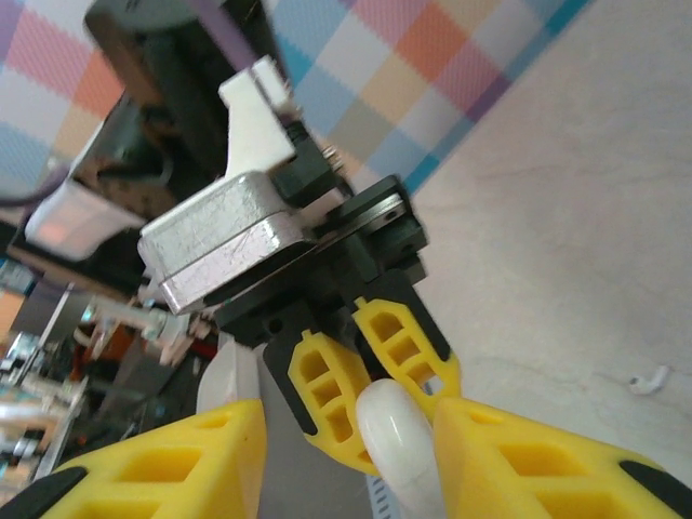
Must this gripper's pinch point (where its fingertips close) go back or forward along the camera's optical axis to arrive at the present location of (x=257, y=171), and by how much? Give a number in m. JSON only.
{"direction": "forward", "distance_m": 0.020}

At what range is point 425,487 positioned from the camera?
0.13 metres

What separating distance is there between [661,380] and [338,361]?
31.2 cm

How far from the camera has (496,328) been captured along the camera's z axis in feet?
1.57

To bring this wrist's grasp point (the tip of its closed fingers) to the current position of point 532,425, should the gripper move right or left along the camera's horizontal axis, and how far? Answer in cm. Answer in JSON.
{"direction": "right", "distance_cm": 3.2}

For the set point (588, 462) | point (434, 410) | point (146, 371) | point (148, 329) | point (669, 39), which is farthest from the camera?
point (146, 371)

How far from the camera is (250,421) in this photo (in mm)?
81

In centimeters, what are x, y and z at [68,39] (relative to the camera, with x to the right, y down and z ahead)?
(-37.7, -30.7, 58.2)

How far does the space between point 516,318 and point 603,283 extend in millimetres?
94

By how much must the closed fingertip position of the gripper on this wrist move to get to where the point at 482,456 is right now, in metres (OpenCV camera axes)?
(0.020, -0.005, -0.028)

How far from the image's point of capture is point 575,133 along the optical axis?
50.8 cm

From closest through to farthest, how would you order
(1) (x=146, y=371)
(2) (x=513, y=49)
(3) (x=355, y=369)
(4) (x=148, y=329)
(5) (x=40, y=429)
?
(3) (x=355, y=369), (2) (x=513, y=49), (4) (x=148, y=329), (5) (x=40, y=429), (1) (x=146, y=371)

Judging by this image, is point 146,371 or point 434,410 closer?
point 434,410

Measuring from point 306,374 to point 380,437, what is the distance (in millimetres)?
39

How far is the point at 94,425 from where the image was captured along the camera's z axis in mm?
3269

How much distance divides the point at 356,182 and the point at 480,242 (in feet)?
0.99

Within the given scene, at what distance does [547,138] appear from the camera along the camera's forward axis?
541mm

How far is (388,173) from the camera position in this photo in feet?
2.57

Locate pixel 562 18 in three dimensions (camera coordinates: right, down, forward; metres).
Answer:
(0.353, -0.385, 0.668)

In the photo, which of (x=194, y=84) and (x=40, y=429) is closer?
(x=194, y=84)

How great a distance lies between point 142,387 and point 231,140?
4.08 metres

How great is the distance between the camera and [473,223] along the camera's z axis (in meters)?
0.58

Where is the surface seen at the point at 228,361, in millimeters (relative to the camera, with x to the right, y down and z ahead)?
(-245, 219, 924)

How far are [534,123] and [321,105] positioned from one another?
0.32 metres

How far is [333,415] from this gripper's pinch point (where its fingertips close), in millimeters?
70

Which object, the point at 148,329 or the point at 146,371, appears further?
the point at 146,371

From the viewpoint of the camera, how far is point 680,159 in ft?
1.30
